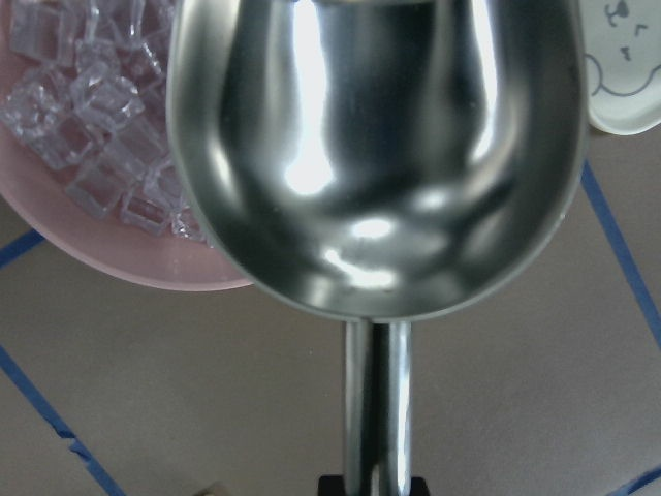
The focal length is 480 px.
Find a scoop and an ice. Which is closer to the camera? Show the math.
Scoop: at (377, 154), depth ≈ 12.5 cm
Ice: at (106, 102), depth ≈ 23.2 cm
Comparison: 12.5 < 23.2
Answer: scoop
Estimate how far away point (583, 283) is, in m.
0.336
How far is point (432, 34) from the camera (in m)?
0.125
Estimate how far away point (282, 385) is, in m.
0.335
